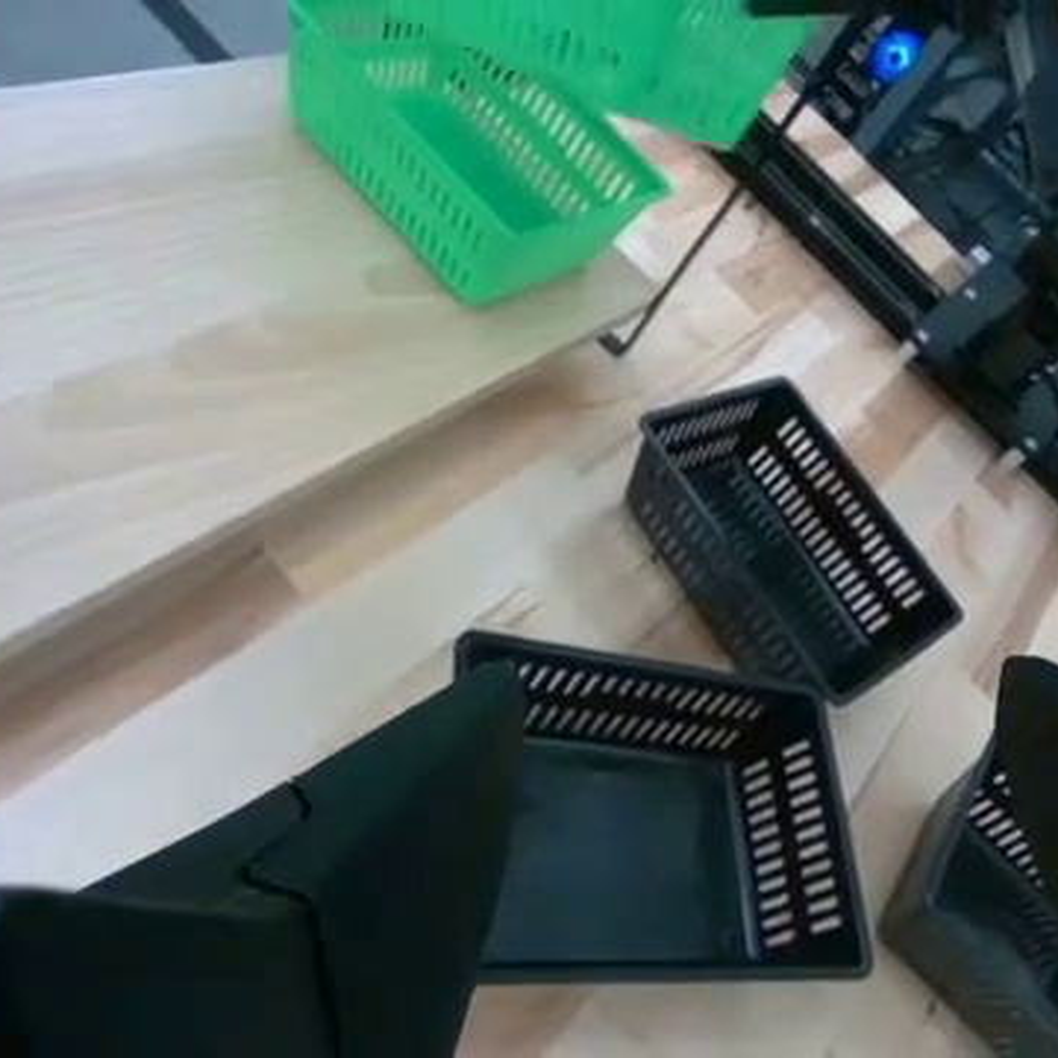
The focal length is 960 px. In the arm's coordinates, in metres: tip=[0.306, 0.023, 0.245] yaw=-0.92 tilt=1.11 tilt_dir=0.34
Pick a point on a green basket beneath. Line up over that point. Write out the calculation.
Green basket beneath: pixel (674, 63)
Going straight down, the gripper lands at: (304, 1030)
Offset right in the image: about 0.024 m
Offset up in the image: about 0.290 m
Image right, in the arm's axes = (cos(yaw), sin(yaw)) = (cos(-0.92), sin(-0.92)) = (0.606, -0.796)
Image up, in the arm's axes = (-sin(yaw), cos(yaw)) = (0.796, 0.606)
Move = offset right * image right + offset up * image up = 0.024 * (0.606, -0.796) + 0.290 * (0.796, 0.606) = (0.245, 0.157) m
Goal = tip + move = (0.306, 0.023) + (0.245, 0.157) = (0.551, 0.180) m
Length of the move = sqrt(0.245^2 + 0.157^2) = 0.291 m
Lined up before moving (within 0.02 m)? 0.291 >= 0.02, so no
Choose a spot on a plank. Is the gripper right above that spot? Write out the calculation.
Plank: pixel (92, 327)
Going straight down, the gripper lands at: (304, 1030)
Offset right in the image: about -0.122 m
Offset up in the image: about 0.207 m
Image right, in the arm's axes = (cos(yaw), sin(yaw)) = (cos(-0.92), sin(-0.92)) = (0.606, -0.796)
Image up, in the arm's axes = (-sin(yaw), cos(yaw)) = (0.796, 0.606)
Move = offset right * image right + offset up * image up = -0.122 * (0.606, -0.796) + 0.207 * (0.796, 0.606) = (0.091, 0.223) m
Goal = tip + move = (0.306, 0.023) + (0.091, 0.223) = (0.397, 0.246) m
Length of the move = sqrt(0.091^2 + 0.223^2) = 0.241 m
Lined up (within 0.02 m)? 0.241 >= 0.02, so no
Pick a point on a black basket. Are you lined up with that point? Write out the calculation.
Black basket: pixel (824, 603)
Going straight down, the gripper lands at: (304, 1030)
Offset right in the image: about 0.225 m
Offset up in the image: about 0.235 m
Image right, in the arm's axes = (cos(yaw), sin(yaw)) = (cos(-0.92), sin(-0.92)) = (0.606, -0.796)
Image up, in the arm's axes = (-sin(yaw), cos(yaw)) = (0.796, 0.606)
Move = offset right * image right + offset up * image up = 0.225 * (0.606, -0.796) + 0.235 * (0.796, 0.606) = (0.323, -0.037) m
Goal = tip + move = (0.306, 0.023) + (0.323, -0.037) = (0.629, -0.014) m
Length of the move = sqrt(0.323^2 + (-0.037)^2) = 0.325 m
Lined up (within 0.02 m)? 0.325 >= 0.02, so no
